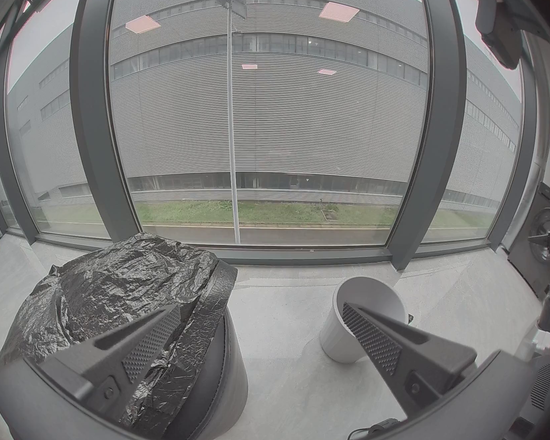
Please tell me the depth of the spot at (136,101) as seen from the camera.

492 millimetres.

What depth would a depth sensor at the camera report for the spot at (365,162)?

705 millimetres.

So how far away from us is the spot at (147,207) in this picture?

737 millimetres.

